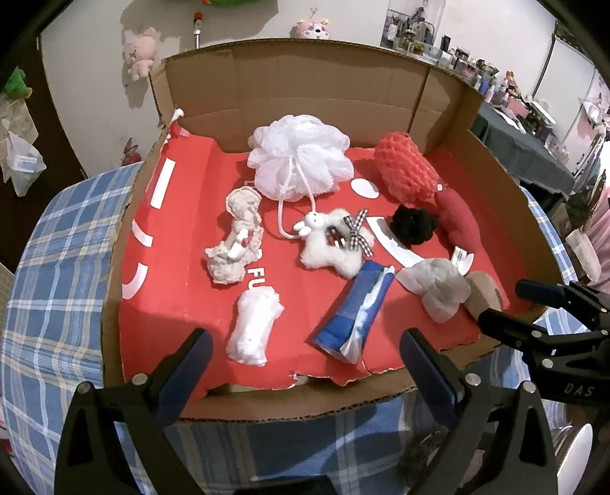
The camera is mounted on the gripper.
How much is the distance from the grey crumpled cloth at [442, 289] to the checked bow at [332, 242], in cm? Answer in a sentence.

The grey crumpled cloth at [442, 289] and the checked bow at [332, 242] sit about 9.8 cm from each other.

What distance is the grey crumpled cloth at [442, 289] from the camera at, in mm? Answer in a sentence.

From where the picture was taken, the grey crumpled cloth at [442, 289] is about 163 mm away.

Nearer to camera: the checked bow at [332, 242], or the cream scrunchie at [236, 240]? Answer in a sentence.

Of the cream scrunchie at [236, 240] and the checked bow at [332, 242], the one nearer the lens is the cream scrunchie.

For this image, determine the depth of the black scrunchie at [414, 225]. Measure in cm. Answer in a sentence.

The black scrunchie at [414, 225] has a depth from the camera of 18.1 cm.

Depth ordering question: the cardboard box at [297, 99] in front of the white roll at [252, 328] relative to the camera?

No.

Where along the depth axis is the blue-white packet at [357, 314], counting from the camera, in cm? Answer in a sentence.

The blue-white packet at [357, 314] is at a depth of 14.4 cm.

